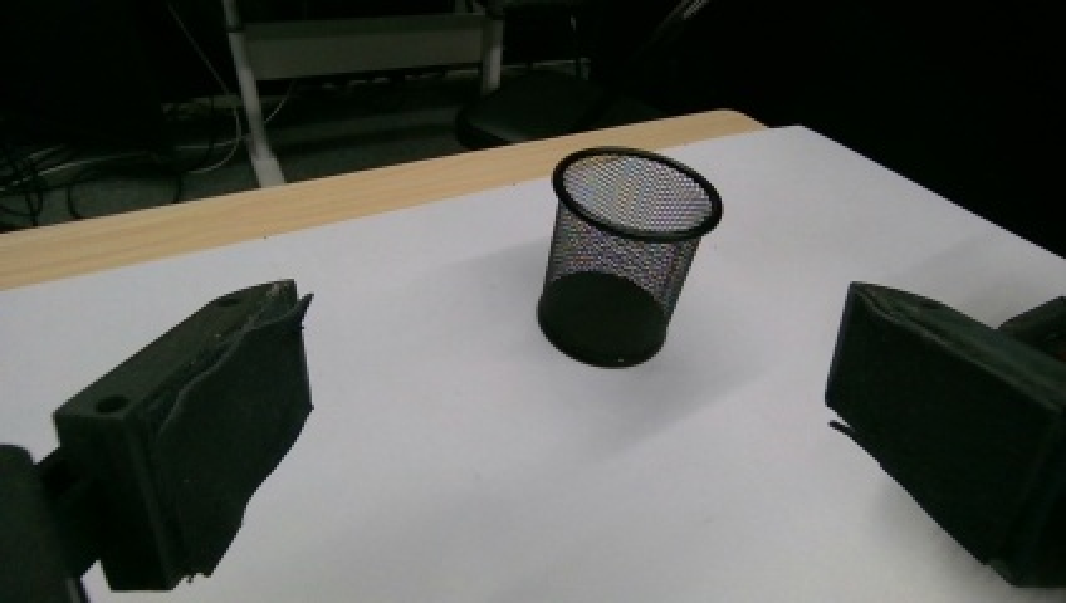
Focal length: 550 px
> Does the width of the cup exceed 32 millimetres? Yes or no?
Yes
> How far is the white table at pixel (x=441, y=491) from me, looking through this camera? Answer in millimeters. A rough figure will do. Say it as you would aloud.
Two hundred fifty-three millimetres
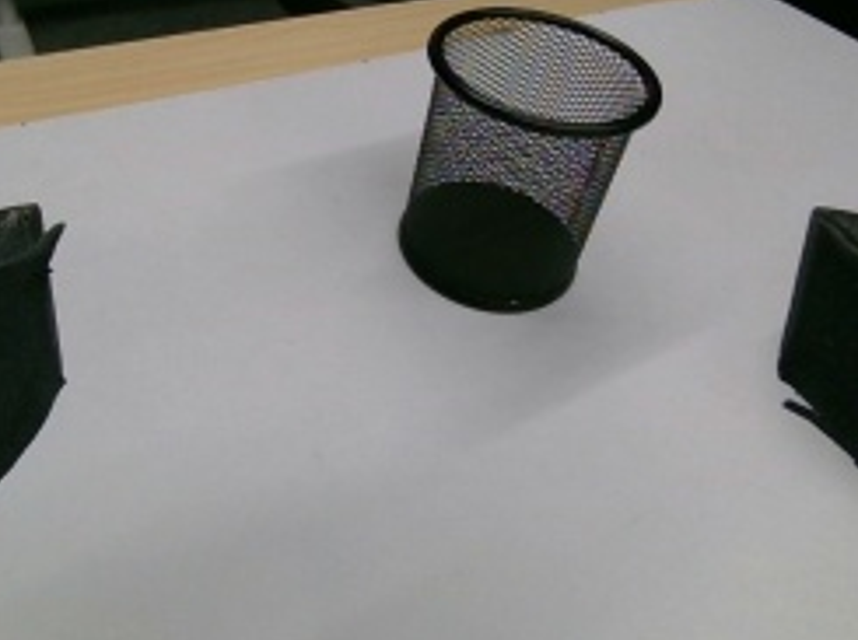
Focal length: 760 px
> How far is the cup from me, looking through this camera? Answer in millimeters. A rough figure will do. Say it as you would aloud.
Two hundred seventy-one millimetres
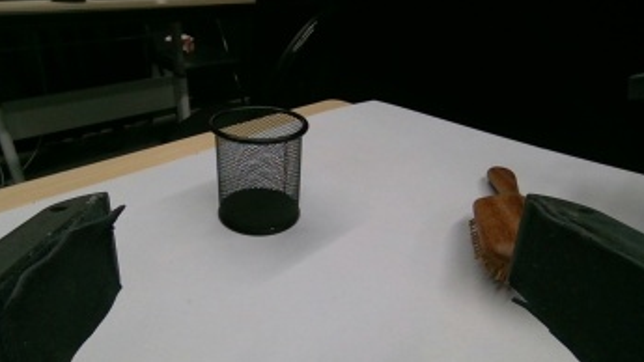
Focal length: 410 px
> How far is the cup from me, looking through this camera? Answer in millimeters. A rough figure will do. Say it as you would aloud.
Three hundred fifty-one millimetres
